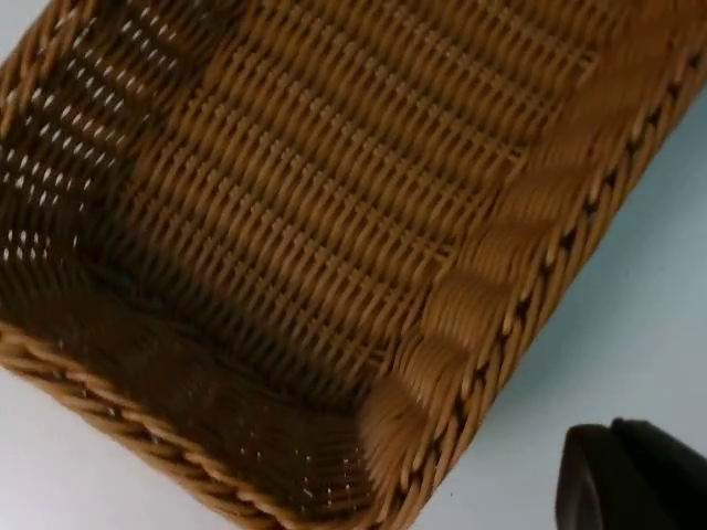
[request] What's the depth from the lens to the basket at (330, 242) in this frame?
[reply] About 29 cm from the camera.
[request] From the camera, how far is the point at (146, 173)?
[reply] I'd estimate 29 cm.
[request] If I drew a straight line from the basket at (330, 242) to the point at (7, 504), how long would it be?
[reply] Somewhere around 18 cm.
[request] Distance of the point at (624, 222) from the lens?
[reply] The camera is 29 cm from the point at (624, 222).
